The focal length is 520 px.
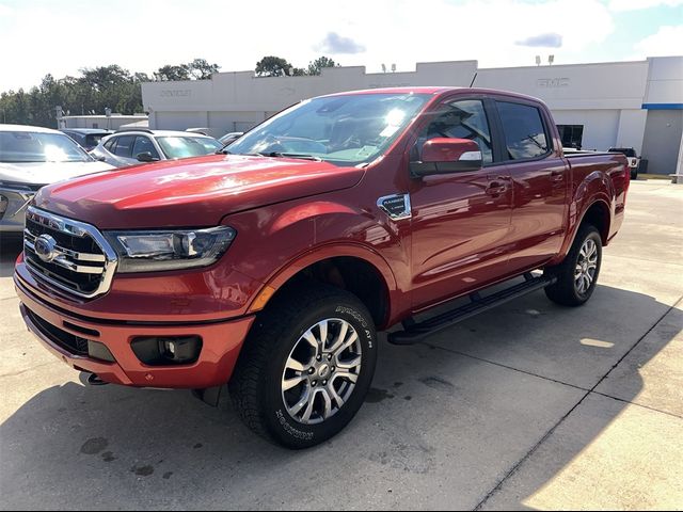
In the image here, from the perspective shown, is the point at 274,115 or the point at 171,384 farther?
the point at 274,115

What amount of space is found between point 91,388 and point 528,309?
154 inches

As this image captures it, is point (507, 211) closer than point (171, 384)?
No

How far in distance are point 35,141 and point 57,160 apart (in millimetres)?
607

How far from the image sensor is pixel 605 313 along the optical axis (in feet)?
16.6

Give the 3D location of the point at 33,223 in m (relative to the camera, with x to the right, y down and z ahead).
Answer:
(-1.68, -0.18, 2.86)

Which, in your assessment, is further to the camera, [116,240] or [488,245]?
[488,245]

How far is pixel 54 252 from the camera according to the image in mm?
2582

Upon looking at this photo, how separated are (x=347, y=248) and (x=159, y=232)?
933 mm

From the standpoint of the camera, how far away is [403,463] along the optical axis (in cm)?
266

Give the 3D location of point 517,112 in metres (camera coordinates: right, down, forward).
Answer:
(1.46, -1.20, 4.36)

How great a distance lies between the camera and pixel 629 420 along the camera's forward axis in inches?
122

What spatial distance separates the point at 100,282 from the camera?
234cm

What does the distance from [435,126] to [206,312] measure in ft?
6.50

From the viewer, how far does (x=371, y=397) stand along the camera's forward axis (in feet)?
11.0

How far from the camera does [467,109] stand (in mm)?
3791

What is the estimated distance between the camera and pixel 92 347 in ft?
7.90

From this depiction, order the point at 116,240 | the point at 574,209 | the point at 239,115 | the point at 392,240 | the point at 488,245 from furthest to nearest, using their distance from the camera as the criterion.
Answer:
the point at 239,115
the point at 574,209
the point at 488,245
the point at 392,240
the point at 116,240

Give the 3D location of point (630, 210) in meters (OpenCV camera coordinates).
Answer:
(6.92, -1.09, 12.55)

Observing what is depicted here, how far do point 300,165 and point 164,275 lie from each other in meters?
1.06

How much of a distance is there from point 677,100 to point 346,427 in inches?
1304

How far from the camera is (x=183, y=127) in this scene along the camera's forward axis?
4762cm

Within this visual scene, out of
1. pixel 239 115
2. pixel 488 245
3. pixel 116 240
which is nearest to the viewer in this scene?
pixel 116 240
